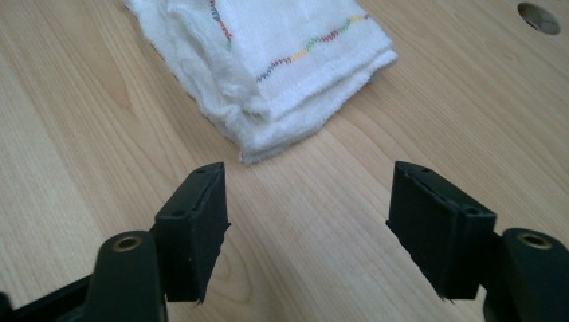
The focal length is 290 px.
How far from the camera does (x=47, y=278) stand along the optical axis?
119 millimetres

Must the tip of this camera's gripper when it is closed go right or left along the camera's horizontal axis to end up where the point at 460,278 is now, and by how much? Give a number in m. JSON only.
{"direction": "right", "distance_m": 0.035}

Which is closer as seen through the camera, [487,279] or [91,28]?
[487,279]

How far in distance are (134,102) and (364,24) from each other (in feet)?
0.488

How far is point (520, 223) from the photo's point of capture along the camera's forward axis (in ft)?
0.601

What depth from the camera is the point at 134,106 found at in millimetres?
163

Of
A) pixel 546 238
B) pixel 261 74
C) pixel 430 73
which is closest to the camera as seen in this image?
pixel 546 238

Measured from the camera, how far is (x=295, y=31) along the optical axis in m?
0.178

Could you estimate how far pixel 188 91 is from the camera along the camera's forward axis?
16.9 cm

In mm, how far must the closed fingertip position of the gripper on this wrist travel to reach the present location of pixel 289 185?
50

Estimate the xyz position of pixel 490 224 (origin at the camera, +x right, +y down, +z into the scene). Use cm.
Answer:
(4.8, 1.5, 6.7)

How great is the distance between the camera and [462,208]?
0.227 feet

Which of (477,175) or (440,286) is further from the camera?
(477,175)

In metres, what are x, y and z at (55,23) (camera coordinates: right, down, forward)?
(-0.139, -0.084, 0.176)

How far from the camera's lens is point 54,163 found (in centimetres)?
14.0

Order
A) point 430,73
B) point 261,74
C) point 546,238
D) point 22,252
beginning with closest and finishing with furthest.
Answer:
point 546,238 → point 22,252 → point 261,74 → point 430,73

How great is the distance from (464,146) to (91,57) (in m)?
0.247

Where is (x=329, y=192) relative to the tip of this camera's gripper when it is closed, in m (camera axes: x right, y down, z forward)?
(0.017, 0.011, 0.052)

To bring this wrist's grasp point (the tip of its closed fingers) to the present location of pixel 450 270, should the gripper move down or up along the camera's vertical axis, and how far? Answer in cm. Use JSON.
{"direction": "down", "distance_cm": 2.0}

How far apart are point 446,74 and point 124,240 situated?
0.253m

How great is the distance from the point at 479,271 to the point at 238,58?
140mm

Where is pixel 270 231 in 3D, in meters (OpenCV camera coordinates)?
(-0.007, 0.036, 0.148)

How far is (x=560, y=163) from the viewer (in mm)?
215

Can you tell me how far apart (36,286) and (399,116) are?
0.215 metres

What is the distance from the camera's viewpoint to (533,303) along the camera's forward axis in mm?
49

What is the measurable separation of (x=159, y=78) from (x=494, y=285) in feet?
0.594
